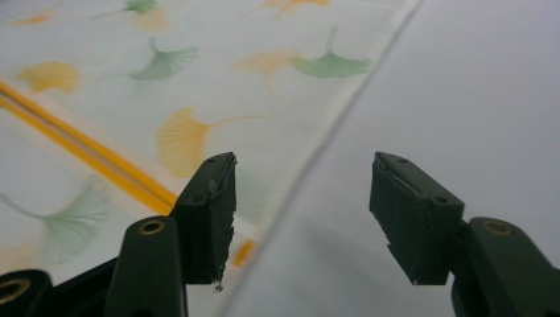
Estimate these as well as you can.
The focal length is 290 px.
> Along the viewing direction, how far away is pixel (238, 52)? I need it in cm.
It's about 22.6cm away.
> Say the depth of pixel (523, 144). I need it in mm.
Maybe 159mm.
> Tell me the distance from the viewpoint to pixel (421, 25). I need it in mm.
Pixel (421, 25) sits about 230mm away.
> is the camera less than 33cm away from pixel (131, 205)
Yes
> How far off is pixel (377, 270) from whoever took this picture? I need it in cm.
Its depth is about 12.6cm.
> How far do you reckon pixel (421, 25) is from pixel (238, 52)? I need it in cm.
About 15.0cm apart.
